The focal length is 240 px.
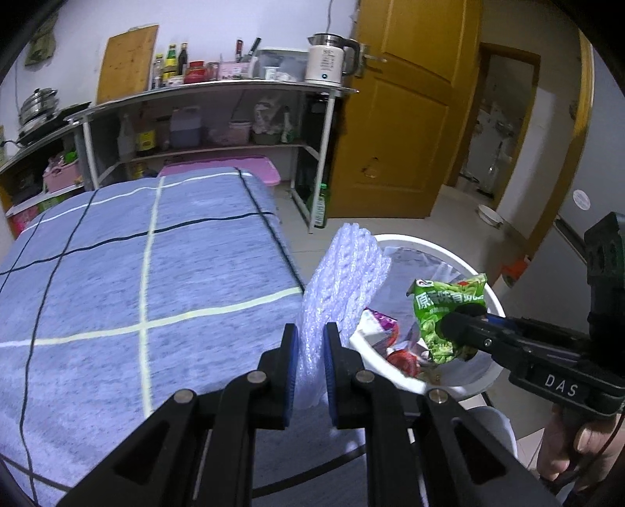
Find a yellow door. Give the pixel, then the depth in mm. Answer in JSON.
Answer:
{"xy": [402, 116], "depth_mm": 1005}

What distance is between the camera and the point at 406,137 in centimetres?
110.1

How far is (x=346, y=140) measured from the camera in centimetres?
104.1

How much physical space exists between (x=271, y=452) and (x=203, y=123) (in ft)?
4.31

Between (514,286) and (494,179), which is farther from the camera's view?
(494,179)

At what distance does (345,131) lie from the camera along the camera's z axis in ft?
3.30

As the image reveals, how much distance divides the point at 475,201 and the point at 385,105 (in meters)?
2.02

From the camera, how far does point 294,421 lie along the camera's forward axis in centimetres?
14.2

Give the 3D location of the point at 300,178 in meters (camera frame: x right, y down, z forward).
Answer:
(-0.047, -0.515, 1.321)

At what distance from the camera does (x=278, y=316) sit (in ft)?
0.69

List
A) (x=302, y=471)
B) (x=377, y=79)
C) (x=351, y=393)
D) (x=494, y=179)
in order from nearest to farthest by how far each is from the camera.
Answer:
(x=351, y=393) < (x=302, y=471) < (x=377, y=79) < (x=494, y=179)

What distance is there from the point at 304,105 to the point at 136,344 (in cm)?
133.3

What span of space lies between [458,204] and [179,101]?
7.894 feet

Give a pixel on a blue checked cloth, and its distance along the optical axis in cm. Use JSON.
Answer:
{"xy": [136, 293], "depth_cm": 20.0}

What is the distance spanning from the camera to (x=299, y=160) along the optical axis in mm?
1275

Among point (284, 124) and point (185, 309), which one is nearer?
point (185, 309)

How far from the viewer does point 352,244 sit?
13.7 cm

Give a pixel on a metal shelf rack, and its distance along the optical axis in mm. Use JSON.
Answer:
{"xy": [218, 86], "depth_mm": 656}

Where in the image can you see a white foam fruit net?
(344, 281)

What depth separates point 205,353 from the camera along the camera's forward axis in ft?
0.56

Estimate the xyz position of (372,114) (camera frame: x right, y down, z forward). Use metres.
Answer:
(0.310, -0.750, 0.971)
